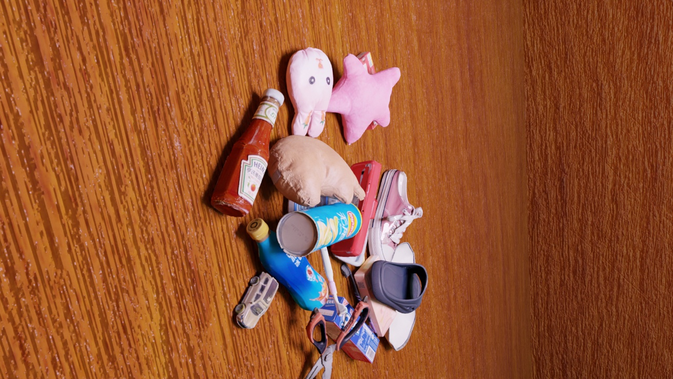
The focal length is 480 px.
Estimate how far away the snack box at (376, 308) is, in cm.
106.4
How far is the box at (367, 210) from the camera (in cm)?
97.8
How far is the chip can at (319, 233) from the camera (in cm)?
80.9
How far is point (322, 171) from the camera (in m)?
0.794
